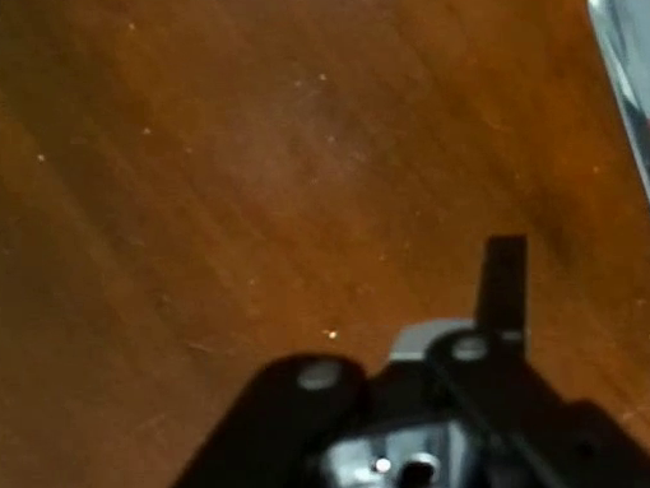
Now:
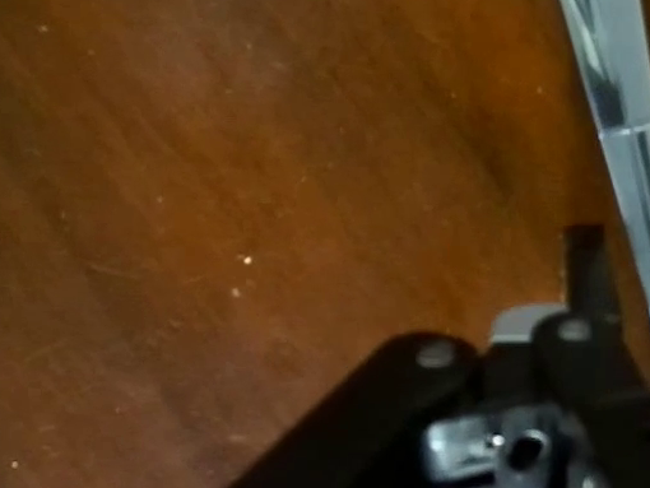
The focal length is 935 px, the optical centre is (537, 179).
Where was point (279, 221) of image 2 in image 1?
[361, 297]
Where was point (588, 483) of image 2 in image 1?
on the gripper
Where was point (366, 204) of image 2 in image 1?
[440, 279]
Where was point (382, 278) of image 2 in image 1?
hidden
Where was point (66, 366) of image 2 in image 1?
[170, 437]
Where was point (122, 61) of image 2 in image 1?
[217, 157]
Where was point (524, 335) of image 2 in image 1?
on the gripper
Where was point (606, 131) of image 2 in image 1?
out of view
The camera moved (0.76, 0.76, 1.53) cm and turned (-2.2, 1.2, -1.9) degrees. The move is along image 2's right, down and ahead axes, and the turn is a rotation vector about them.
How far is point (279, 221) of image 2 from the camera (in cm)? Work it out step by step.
In image 1: (361, 297)
Lens distortion: small
Corrected for the turn = (361, 297) rotated by (2.2, -1.2, 1.9) degrees = (338, 255)
Disparity in x = 338 − 279 = 59 px
Pixels from centre = 338 − 537 = -199 px
Depth = (focal length × move right − pixels from centre × move ahead) ÷ disparity = (935 × 0.76 − (-199) × 1.53) ÷ 59 = (710.6 − (-304.47)) ÷ 59 = 1015.07 ÷ 59 = 17.2 cm
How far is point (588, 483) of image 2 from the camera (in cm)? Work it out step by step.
In image 1: it moves with the camera, so can't triangulate
Depth ≈ 9.6 cm
